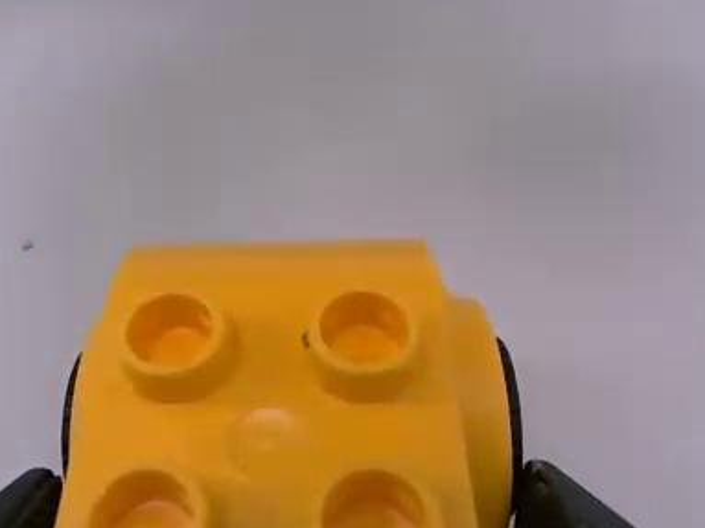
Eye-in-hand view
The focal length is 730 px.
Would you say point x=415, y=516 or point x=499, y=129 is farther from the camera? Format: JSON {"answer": "point x=499, y=129"}
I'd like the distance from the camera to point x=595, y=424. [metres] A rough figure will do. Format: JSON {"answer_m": 0.13}
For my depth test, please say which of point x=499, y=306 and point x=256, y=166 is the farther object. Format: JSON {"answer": "point x=256, y=166"}
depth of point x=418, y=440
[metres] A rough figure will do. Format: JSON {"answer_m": 0.07}
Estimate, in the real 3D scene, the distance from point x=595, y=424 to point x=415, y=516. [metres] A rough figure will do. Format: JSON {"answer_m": 0.07}
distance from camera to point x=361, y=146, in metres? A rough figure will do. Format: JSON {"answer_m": 0.18}
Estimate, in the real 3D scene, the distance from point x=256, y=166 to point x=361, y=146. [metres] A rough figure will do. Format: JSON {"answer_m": 0.03}
